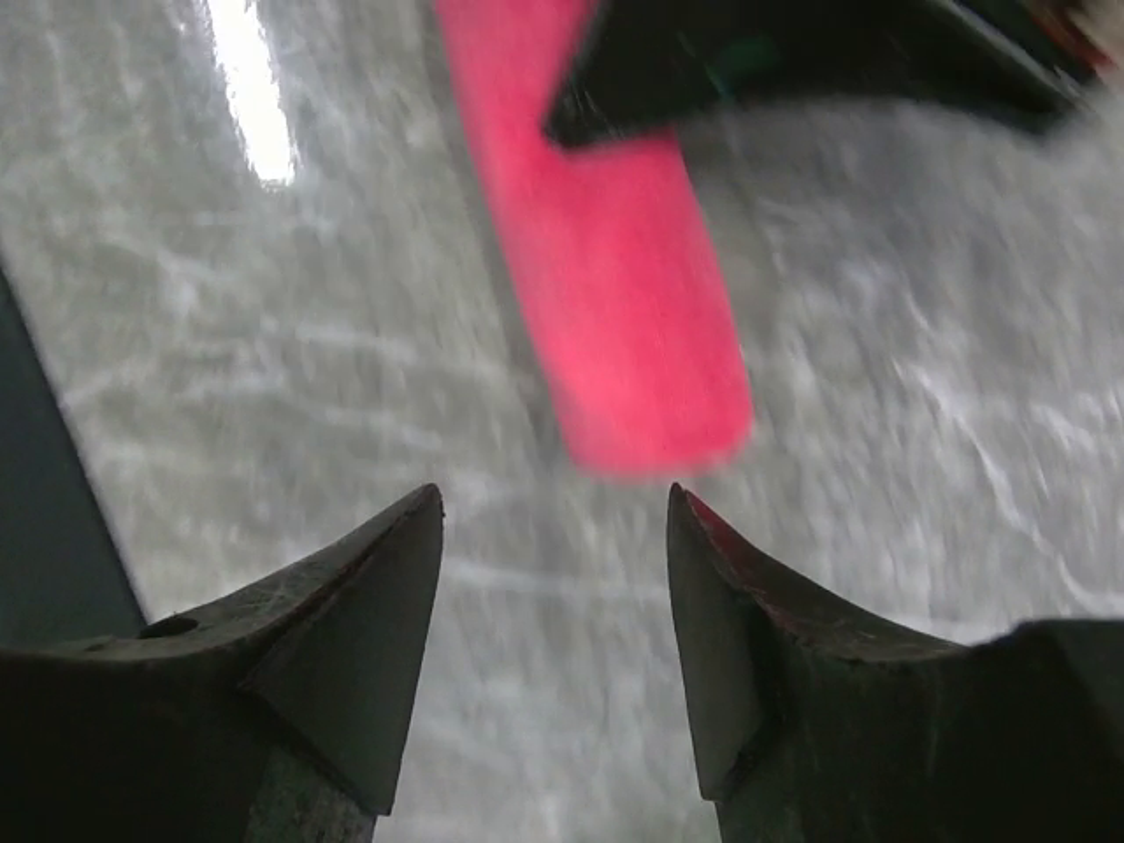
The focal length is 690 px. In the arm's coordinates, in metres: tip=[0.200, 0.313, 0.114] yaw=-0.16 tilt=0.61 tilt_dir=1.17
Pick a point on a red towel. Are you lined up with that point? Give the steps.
Red towel: pixel (606, 246)
Going straight down, the gripper lands at: (516, 387)
Offset right in the picture ≈ 0.022 m
Offset up in the picture ≈ 0.051 m
Picture right, in the arm's axes = (cos(yaw), sin(yaw)) = (cos(-0.16), sin(-0.16)) = (0.987, -0.159)
Picture up, in the arm's axes = (-sin(yaw), cos(yaw)) = (0.159, 0.987)
Move = offset right × picture right + offset up × picture up = 0.022 × (0.987, -0.159) + 0.051 × (0.159, 0.987) = (0.030, 0.047) m
New position = tip + move = (0.200, 0.313) + (0.030, 0.047) = (0.230, 0.360) m
Length of the move = √(0.030² + 0.047²) = 0.056 m
Lined up (within 0.02 m)? 0.056 ≥ 0.02, so no
